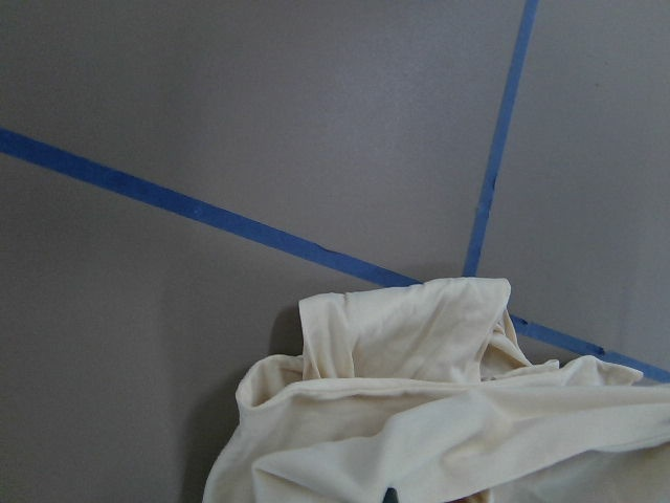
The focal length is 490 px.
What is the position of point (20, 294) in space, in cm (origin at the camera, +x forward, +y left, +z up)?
(20.6, 13.4, -1.7)

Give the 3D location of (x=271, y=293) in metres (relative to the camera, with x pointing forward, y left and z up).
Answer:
(0.249, 0.033, -0.020)

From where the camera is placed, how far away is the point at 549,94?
1.092 feet

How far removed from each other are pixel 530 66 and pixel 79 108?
276 millimetres

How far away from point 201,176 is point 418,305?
0.13m

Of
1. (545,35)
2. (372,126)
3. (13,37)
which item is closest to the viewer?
(13,37)

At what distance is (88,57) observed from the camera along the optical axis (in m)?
0.22

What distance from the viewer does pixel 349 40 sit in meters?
0.27

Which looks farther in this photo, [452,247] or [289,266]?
[452,247]

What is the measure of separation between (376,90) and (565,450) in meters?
0.22

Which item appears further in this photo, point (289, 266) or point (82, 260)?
point (289, 266)

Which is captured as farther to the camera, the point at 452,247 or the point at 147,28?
the point at 452,247

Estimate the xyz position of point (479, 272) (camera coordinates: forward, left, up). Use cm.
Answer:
(30.2, -8.9, -1.2)

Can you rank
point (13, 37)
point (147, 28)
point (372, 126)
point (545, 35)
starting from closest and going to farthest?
point (13, 37), point (147, 28), point (372, 126), point (545, 35)

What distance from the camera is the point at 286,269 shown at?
252mm

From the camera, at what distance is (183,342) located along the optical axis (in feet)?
0.76

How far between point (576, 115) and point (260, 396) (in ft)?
0.94

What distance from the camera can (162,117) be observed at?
0.23 m

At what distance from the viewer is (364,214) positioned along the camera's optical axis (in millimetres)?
272

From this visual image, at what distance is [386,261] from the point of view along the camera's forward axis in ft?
0.91

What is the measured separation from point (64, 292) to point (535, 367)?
0.863 ft

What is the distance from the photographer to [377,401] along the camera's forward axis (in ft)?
0.82

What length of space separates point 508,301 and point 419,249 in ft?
0.24
